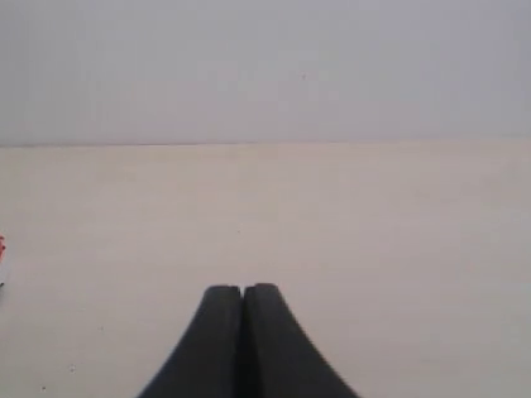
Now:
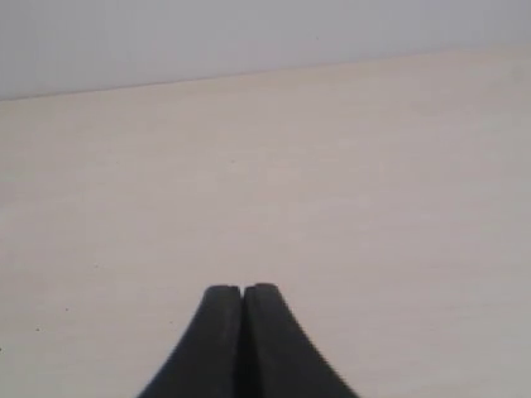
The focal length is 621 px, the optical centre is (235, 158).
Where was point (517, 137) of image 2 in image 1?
[510, 233]
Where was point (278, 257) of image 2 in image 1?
hidden
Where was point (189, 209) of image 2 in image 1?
[194, 276]
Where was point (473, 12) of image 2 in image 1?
[477, 104]
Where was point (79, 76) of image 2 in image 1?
[98, 130]
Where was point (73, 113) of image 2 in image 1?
[90, 166]
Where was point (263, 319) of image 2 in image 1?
on the gripper
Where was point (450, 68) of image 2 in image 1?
[452, 156]
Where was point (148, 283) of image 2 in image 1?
[151, 350]
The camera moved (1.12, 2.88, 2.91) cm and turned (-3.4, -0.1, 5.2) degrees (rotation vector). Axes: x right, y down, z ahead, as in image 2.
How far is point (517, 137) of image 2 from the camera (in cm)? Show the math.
Match in image 1: (510, 233)
Lens distortion: small
With the camera's turn undone = (510, 233) rotated by (3.4, 0.1, -5.2) degrees = (514, 171)
Shift in y = 171 - 137 = 34 px
Pixels from centre = 171 - 158 = 13 px
Depth = (focal length × move down - pixels from centre × move ahead) / shift = (621 × 2.88 - 13 × 2.91) / 34 = (1788.48 - 37.83) / 34 = 1750.65 / 34 = 51.5 cm
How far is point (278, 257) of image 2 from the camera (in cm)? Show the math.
Match in image 1: hidden, so can't triangulate
Depth by eye ≈ 42.1 cm
